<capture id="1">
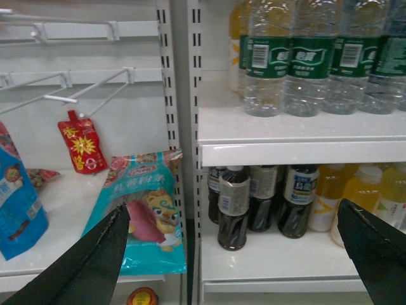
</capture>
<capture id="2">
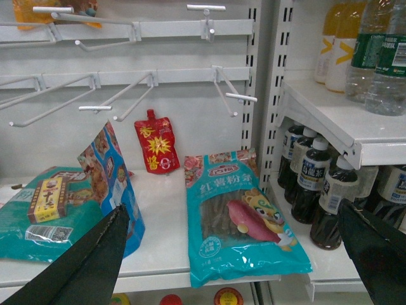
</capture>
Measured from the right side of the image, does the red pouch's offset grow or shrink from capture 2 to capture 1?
grow
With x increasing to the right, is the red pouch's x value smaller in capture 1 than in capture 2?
yes
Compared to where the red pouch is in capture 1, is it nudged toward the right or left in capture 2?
right
